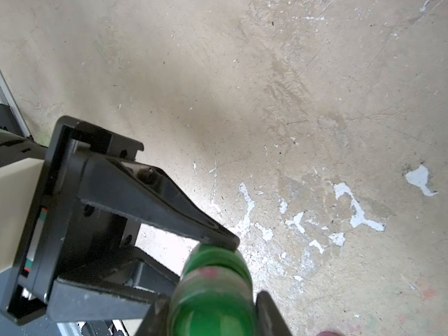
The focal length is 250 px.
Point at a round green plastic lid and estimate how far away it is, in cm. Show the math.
Pixel: (210, 332)
Edge pixels: (169, 308), (255, 308)
Apparent span = 255 - 169 = 86 px
True span: about 3.0 cm
Depth = focal length * true span / apparent span = 250 * 3.0 / 86 = 8.7 cm
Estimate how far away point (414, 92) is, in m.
0.258
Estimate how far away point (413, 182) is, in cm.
25.4
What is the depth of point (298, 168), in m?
0.282
